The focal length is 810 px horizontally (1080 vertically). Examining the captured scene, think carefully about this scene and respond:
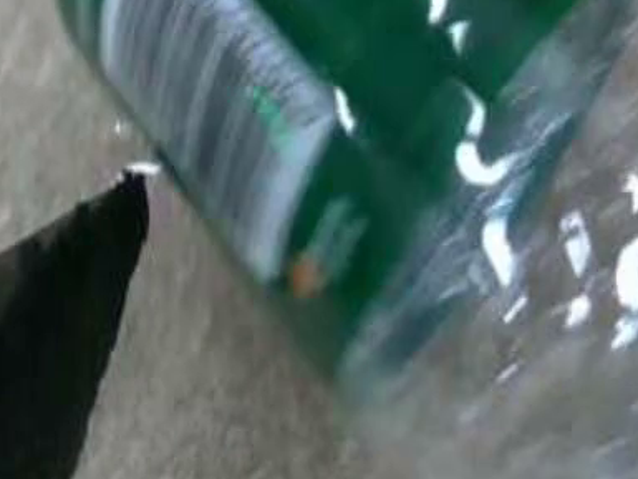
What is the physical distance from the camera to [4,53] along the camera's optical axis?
0.156 m

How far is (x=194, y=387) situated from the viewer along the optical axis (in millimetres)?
142

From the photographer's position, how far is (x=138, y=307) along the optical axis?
5.74 inches

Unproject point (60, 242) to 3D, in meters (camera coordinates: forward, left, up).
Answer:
(0.104, 0.031, 0.000)

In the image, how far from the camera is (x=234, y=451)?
0.458 feet

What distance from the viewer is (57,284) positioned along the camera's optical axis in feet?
0.335

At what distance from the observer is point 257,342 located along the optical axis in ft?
0.464

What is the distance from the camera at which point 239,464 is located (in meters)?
0.139

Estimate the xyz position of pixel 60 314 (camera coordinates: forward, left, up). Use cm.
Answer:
(10.3, 3.1, -0.7)

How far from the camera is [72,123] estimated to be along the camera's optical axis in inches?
5.98

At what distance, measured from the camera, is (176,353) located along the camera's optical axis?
0.471 ft
